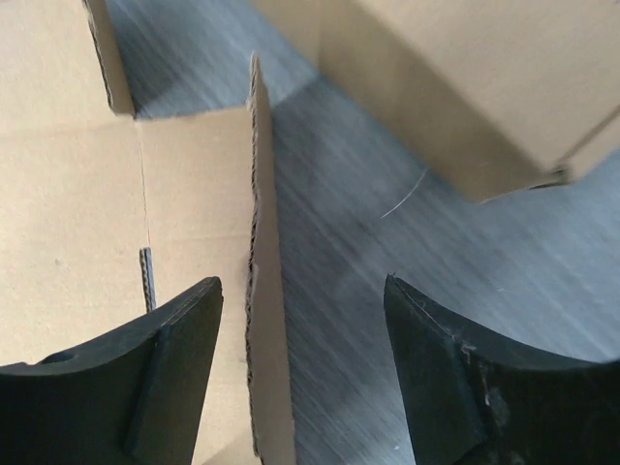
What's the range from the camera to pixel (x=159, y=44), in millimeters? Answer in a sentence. In this image, the depth of pixel (x=159, y=44) is roughly 172 mm.
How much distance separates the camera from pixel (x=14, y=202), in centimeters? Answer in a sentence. The camera is separated from pixel (x=14, y=202) by 19.7 cm.
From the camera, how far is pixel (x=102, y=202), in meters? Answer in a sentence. The distance between the lens and pixel (x=102, y=202) is 0.186 m.
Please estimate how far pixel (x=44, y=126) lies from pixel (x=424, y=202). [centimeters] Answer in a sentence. The actual distance between pixel (x=44, y=126) and pixel (x=424, y=202) is close to 18.7 cm.
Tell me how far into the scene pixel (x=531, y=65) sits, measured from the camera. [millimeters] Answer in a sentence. The estimated depth of pixel (x=531, y=65) from the camera is 88 mm.
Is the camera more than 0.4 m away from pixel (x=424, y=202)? No.
